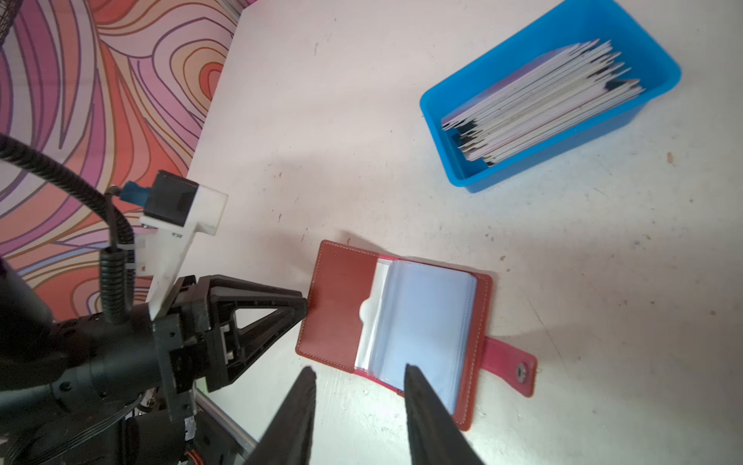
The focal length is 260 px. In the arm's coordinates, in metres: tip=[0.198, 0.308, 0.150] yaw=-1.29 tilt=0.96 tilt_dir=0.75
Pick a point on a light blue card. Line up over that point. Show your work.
Light blue card: pixel (426, 322)
Where the gripper would land: (446, 355)
Offset right in the picture ≈ -0.012 m
Offset up in the picture ≈ 0.022 m
Picture right, in the arm's axes = (cos(yaw), sin(yaw)) = (cos(-1.29), sin(-1.29)) = (0.277, -0.961)
Picture up, in the arm's axes = (-sin(yaw), cos(yaw)) = (0.961, 0.277)
Move = offset right * picture right + offset up * picture up = -0.012 * (0.277, -0.961) + 0.022 * (0.961, 0.277) = (0.018, 0.018) m
New position = tip + move = (0.198, 0.308) + (0.018, 0.018) = (0.216, 0.326) m
Length of the move = sqrt(0.018^2 + 0.018^2) = 0.025 m
Lined up already (within 0.02 m)? 0.025 >= 0.02, so no
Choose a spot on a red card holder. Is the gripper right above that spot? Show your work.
Red card holder: pixel (341, 297)
Where the gripper would land: (446, 355)
Offset right in the picture ≈ -0.085 m
Offset up in the picture ≈ 0.044 m
Picture right, in the arm's axes = (cos(yaw), sin(yaw)) = (cos(-1.29), sin(-1.29)) = (0.277, -0.961)
Picture up, in the arm's axes = (-sin(yaw), cos(yaw)) = (0.961, 0.277)
Move = offset right * picture right + offset up * picture up = -0.085 * (0.277, -0.961) + 0.044 * (0.961, 0.277) = (0.019, 0.094) m
New position = tip + move = (0.198, 0.308) + (0.019, 0.094) = (0.217, 0.402) m
Length of the move = sqrt(0.019^2 + 0.094^2) = 0.096 m
Lined up (within 0.02 m)? 0.096 >= 0.02, so no
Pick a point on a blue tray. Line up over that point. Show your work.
Blue tray: pixel (442, 133)
Where the gripper would land: (446, 355)
Offset right in the picture ≈ 0.025 m
Offset up in the picture ≈ 0.160 m
Picture right, in the arm's axes = (cos(yaw), sin(yaw)) = (cos(-1.29), sin(-1.29)) = (0.277, -0.961)
Picture up, in the arm's axes = (-sin(yaw), cos(yaw)) = (0.961, 0.277)
Move = offset right * picture right + offset up * picture up = 0.025 * (0.277, -0.961) + 0.160 * (0.961, 0.277) = (0.161, 0.020) m
New position = tip + move = (0.198, 0.308) + (0.161, 0.020) = (0.359, 0.328) m
Length of the move = sqrt(0.161^2 + 0.020^2) = 0.162 m
Lined up already (within 0.02 m)? 0.162 >= 0.02, so no
